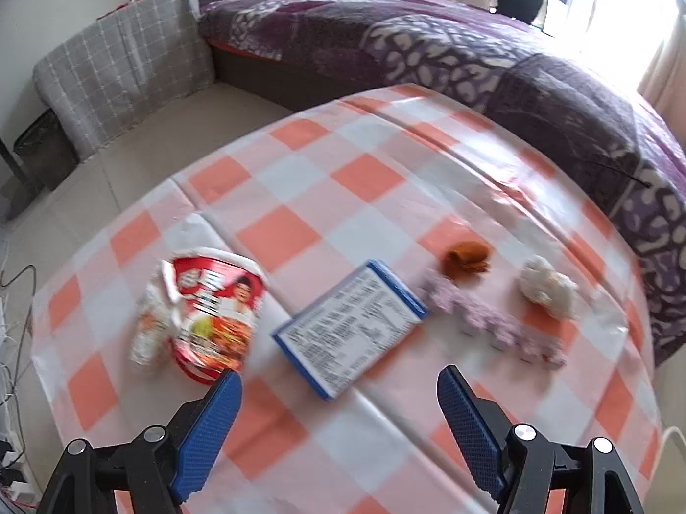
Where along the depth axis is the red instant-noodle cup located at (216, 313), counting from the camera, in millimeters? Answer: 177 millimeters
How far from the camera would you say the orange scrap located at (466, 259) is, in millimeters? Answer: 226 millimeters
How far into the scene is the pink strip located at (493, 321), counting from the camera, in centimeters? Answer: 20.9 centimeters
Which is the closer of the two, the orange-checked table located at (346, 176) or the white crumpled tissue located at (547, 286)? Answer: The white crumpled tissue
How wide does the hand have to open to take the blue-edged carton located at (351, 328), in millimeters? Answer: 57 millimeters
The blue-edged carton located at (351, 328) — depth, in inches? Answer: 7.7 inches
